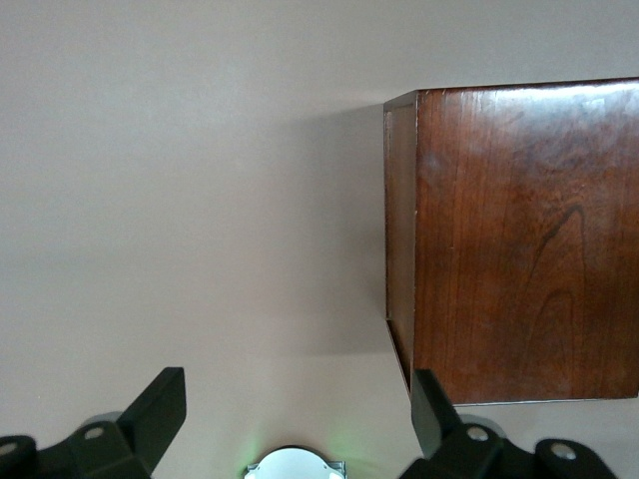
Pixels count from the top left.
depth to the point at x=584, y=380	0.430 m
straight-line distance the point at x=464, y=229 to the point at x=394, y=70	0.276 m
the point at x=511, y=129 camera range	0.355 m
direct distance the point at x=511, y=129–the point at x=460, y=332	0.212 m
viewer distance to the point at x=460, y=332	0.414 m
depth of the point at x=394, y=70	0.535 m
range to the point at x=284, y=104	0.549 m
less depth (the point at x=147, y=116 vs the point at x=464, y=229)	the point at x=464, y=229
